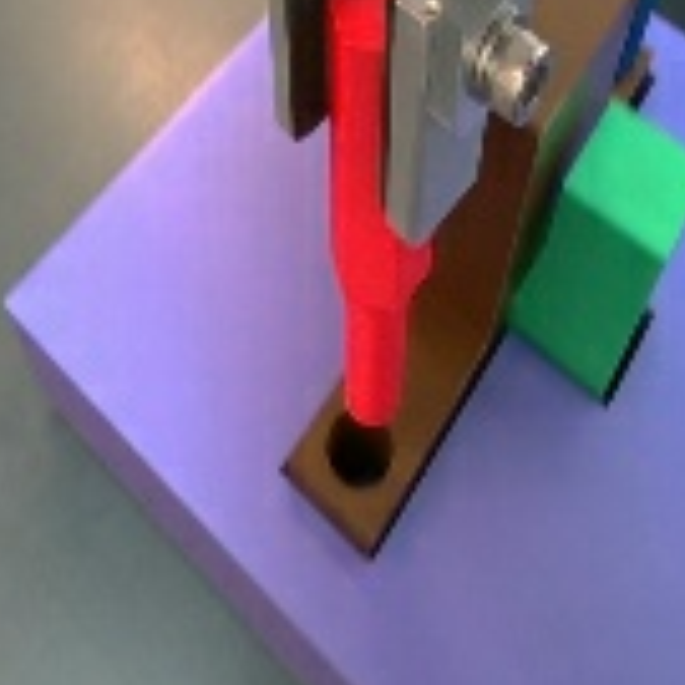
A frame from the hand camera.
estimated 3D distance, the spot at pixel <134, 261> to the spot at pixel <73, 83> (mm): 135
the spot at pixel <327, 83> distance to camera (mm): 154
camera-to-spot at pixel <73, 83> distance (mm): 361
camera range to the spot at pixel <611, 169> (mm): 211
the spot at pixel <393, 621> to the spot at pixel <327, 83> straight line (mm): 115
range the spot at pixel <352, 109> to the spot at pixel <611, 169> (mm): 96
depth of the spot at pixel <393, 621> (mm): 217
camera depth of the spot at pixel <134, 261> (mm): 260
